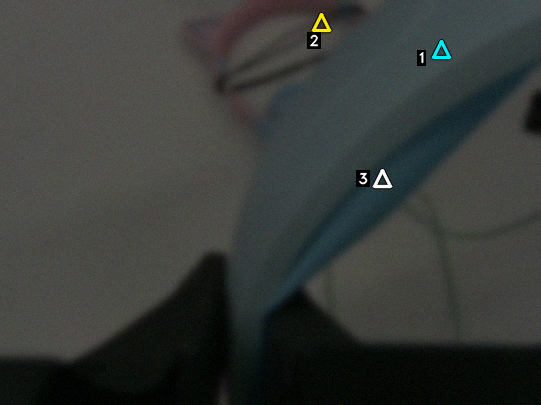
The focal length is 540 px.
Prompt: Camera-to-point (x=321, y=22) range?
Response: around 57.7 centimeters

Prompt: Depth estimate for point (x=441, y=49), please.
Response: around 8.4 centimeters

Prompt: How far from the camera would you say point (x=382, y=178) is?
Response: around 9.4 centimeters

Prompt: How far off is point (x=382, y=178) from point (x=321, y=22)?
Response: around 52.0 centimeters

